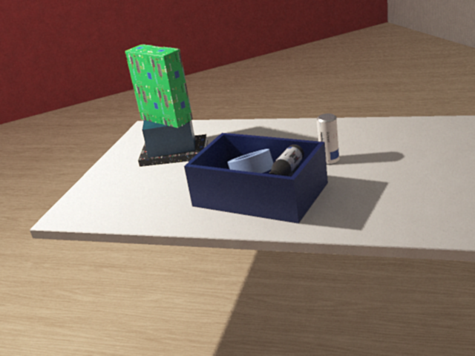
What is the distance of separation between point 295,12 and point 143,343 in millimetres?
3591

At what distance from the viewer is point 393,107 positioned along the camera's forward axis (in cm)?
377.9

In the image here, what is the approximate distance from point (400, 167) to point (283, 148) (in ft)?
1.03

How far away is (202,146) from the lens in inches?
71.95

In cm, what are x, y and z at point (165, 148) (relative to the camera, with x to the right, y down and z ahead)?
(-21.6, -8.8, 179.8)

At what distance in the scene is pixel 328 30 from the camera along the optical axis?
5.27 m

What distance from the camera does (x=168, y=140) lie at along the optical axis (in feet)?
5.86

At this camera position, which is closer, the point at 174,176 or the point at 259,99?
the point at 174,176

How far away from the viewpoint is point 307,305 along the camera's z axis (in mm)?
2282

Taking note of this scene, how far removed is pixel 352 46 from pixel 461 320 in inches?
130.13

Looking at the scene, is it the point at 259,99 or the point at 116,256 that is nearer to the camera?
the point at 116,256

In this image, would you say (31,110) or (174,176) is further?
(31,110)

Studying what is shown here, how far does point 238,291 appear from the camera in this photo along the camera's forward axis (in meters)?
2.41

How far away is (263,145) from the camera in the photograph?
1.60 meters

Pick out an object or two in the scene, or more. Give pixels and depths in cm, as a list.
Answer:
- bottle (287, 161): 146.1 cm
- box (168, 139): 178.4 cm

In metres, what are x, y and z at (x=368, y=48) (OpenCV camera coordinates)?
(1.063, -1.051, 4.884)

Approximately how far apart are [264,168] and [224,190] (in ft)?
0.39

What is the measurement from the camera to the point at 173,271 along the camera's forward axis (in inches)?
102.01
